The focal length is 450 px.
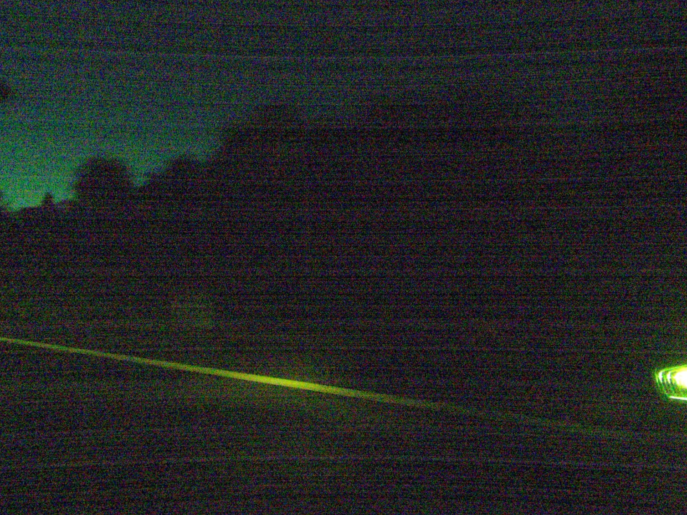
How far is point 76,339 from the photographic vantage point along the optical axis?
10386 mm

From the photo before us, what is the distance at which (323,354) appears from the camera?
833 centimetres

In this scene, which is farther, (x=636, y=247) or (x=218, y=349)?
(x=636, y=247)

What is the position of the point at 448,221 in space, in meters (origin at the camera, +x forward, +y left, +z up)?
(18.14, -4.25, 1.41)

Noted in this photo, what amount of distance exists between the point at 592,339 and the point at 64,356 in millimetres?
10573

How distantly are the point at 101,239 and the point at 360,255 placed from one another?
863 inches

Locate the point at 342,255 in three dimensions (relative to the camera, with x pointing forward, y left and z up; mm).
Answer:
(18619, 41, 76)

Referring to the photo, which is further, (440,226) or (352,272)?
(440,226)

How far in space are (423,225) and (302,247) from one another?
212 inches

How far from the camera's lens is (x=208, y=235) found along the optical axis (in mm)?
25249

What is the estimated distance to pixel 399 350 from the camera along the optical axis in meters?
8.80

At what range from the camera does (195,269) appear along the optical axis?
20996mm

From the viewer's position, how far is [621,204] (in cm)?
1374

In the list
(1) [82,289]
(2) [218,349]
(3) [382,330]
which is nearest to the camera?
(2) [218,349]

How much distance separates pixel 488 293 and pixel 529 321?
209 centimetres

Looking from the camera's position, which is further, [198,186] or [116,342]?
[198,186]

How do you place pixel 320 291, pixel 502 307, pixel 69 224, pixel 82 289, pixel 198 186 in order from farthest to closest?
pixel 69 224
pixel 198 186
pixel 82 289
pixel 320 291
pixel 502 307

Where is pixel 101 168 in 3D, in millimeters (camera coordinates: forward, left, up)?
(31013, 16798, 5918)

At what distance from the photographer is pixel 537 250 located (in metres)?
14.8

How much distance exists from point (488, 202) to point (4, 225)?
4344cm

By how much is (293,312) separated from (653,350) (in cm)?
983

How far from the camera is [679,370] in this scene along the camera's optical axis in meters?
7.35

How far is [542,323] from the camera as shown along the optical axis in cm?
1079
